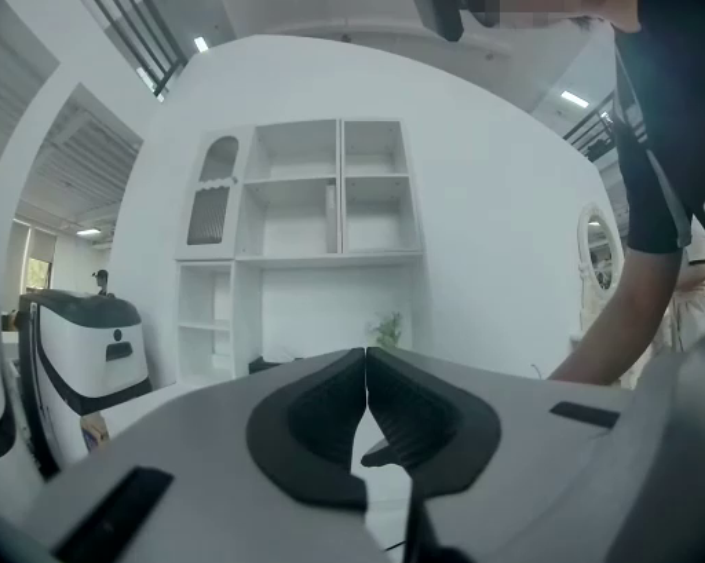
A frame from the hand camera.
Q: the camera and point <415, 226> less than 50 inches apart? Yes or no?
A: yes
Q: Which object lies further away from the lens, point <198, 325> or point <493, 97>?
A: point <493, 97>
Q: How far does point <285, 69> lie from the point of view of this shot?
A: 42.3 inches
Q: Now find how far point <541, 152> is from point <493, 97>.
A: 23.7 inches
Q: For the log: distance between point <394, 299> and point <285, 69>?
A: 72.7 inches
